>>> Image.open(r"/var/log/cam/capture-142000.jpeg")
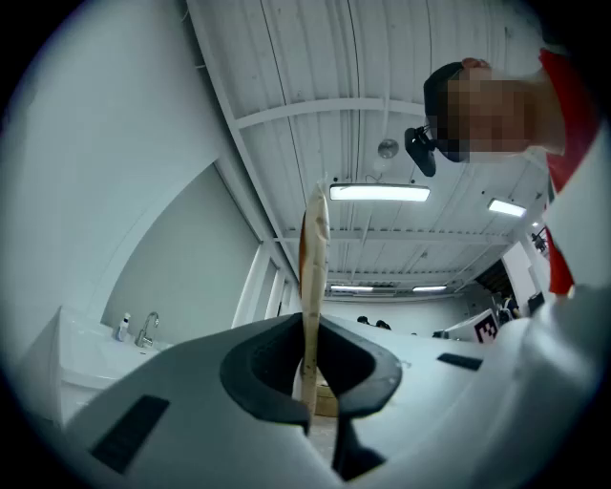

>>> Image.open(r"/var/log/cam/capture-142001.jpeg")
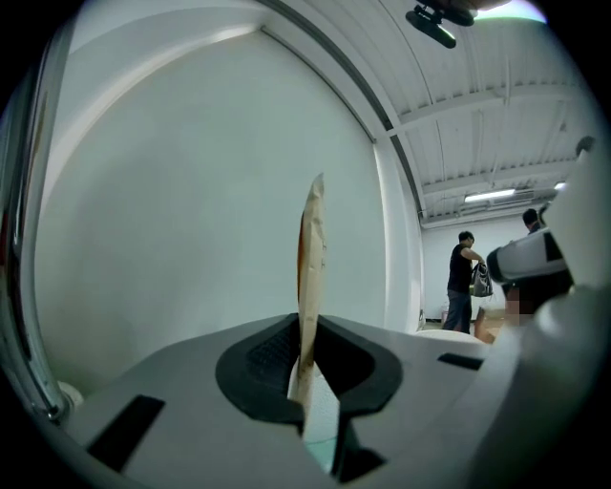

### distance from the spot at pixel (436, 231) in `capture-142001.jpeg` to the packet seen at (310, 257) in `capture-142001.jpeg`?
15.1 ft.

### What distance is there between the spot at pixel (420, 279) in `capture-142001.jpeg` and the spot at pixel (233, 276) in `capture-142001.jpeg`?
7.2 ft.

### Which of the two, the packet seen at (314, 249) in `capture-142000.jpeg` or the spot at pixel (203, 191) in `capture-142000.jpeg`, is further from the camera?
The spot at pixel (203, 191) in `capture-142000.jpeg`.

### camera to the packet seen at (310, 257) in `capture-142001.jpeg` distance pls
0.3 ft.

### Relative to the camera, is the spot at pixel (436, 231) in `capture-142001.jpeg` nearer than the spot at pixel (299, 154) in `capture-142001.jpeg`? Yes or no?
No.

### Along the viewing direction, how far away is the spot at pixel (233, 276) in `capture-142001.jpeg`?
0.9 ft.

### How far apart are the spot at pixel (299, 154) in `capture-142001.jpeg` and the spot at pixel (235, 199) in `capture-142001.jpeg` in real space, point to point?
1.0 ft.

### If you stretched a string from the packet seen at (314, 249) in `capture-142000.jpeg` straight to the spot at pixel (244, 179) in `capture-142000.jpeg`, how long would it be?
6.2 ft.

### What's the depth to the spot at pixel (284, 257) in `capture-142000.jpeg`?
10.5 ft.

